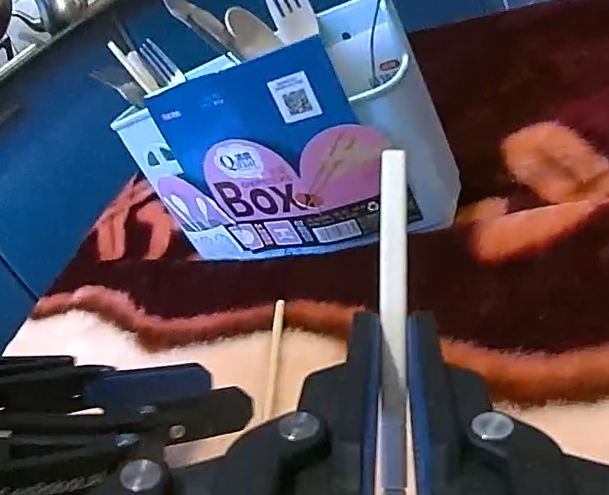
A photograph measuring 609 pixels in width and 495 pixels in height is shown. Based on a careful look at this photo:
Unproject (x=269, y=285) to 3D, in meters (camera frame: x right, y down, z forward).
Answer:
(-0.021, 0.022, 0.302)

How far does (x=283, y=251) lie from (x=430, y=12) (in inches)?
39.54

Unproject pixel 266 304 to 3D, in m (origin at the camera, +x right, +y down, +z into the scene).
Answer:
(-0.022, 0.032, 0.289)

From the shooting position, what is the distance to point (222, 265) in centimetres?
34.6

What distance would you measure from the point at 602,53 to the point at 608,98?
0.072 m

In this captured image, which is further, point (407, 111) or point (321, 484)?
point (407, 111)

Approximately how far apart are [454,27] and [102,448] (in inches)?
19.79

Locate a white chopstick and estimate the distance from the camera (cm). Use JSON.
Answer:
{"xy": [391, 236], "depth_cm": 13.2}

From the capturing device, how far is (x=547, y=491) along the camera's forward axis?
6.2 cm

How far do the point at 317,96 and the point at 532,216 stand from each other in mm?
120

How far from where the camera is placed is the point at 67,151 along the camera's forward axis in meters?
0.767

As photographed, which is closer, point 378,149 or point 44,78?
point 378,149

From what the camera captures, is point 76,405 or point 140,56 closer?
point 76,405

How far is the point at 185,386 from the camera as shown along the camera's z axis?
0.741 ft

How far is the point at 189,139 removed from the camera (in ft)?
0.932

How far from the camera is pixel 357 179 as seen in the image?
26.0cm

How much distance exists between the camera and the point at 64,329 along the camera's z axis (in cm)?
38.5

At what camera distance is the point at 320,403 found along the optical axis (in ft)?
0.293
